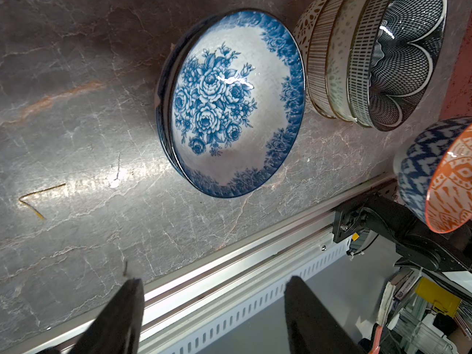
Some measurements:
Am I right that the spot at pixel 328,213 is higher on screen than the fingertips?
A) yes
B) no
A) yes
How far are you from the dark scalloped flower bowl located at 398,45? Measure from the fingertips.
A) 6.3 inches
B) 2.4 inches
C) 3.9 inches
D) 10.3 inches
D) 10.3 inches
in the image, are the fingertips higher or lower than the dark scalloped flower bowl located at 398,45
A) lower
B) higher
A) lower
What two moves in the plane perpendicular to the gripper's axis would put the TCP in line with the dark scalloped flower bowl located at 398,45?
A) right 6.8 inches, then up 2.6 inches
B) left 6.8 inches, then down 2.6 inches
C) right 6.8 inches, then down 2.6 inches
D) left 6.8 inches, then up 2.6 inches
A) right 6.8 inches, then up 2.6 inches
